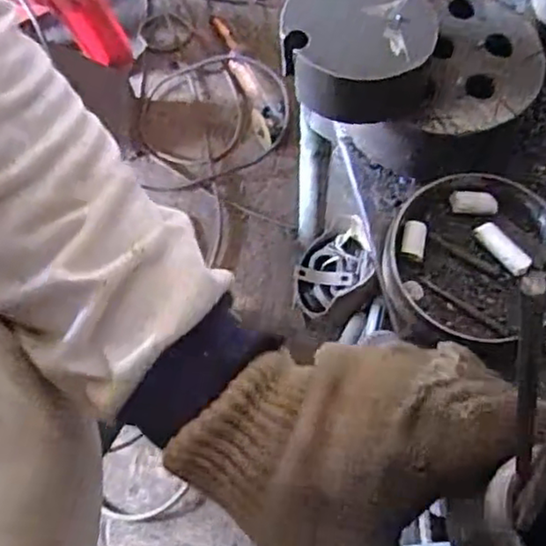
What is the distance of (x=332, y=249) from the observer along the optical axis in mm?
1227

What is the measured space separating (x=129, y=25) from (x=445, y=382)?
5.086 ft

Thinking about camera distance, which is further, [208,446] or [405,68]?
[405,68]

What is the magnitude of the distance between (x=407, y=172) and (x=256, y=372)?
154 millimetres

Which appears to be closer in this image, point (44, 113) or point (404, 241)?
point (44, 113)

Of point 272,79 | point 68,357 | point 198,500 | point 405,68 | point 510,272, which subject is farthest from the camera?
point 272,79

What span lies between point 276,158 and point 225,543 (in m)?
0.72

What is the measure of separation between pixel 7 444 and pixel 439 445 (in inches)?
5.96

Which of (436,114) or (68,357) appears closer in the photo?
(68,357)

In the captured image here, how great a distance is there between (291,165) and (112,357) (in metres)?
1.12

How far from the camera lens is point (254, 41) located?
4.988ft

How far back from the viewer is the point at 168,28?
1.56 meters

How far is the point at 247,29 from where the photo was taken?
1540 mm

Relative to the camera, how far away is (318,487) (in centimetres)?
24.6

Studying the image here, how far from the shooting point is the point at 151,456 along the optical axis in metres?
1.18

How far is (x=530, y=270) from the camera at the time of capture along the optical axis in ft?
1.09

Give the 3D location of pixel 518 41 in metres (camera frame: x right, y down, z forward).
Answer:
(0.132, -0.125, 0.342)

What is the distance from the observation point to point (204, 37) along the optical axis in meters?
1.53

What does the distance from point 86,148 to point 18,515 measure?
140mm

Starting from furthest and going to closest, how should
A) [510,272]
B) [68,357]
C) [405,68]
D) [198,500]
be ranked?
[198,500] → [510,272] → [405,68] → [68,357]

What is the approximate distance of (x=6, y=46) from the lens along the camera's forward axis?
256 mm

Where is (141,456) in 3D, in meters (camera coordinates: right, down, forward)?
(-0.225, 0.315, 1.191)

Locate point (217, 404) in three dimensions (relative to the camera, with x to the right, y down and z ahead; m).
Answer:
(-0.021, 0.050, 0.261)
